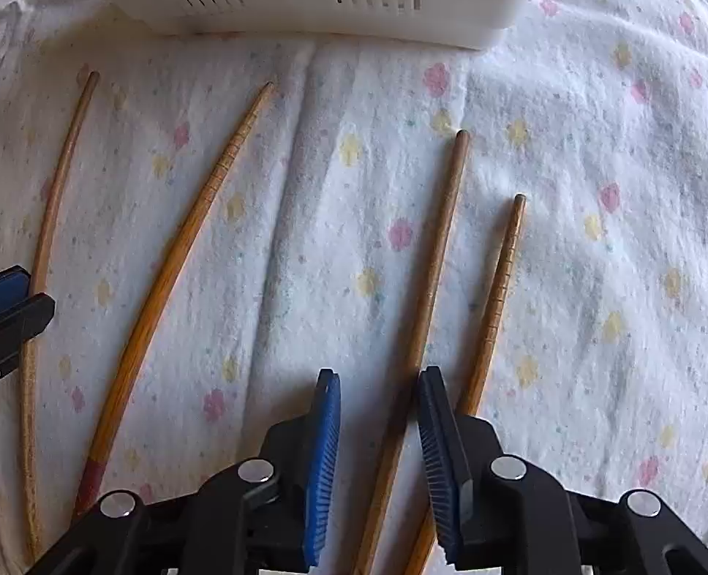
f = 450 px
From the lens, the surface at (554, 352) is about 12.4 cm away.
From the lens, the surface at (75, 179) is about 14.7 cm away.
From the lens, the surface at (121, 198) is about 14.3 cm away.
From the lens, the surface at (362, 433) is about 13.0 cm away.
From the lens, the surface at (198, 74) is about 14.0 cm away.
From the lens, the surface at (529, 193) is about 12.6 cm away.
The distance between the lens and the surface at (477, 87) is 12.7 cm.
